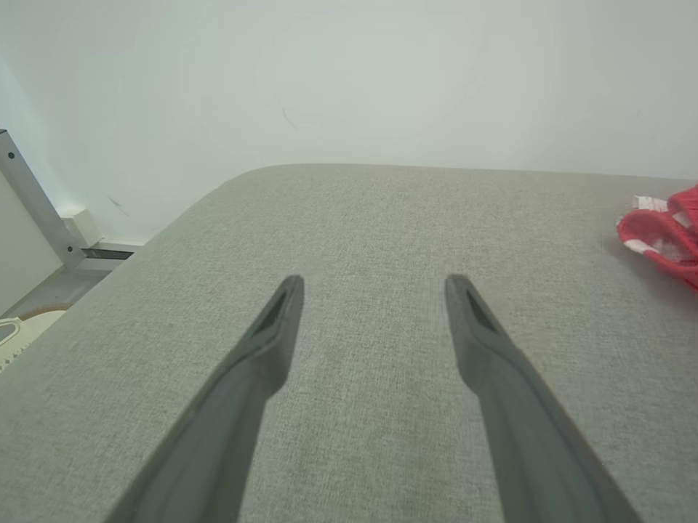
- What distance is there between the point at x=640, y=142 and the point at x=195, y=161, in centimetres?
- My estimate is 78.9 centimetres.
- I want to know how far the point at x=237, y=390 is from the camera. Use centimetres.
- 7.1 centimetres or so.
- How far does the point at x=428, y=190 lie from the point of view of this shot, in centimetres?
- Depth: 38.4 centimetres.
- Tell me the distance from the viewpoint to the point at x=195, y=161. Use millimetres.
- 743 millimetres.
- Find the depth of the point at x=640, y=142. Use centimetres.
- It's roughly 51.9 centimetres from the lens.
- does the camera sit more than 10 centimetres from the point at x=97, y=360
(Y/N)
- Y
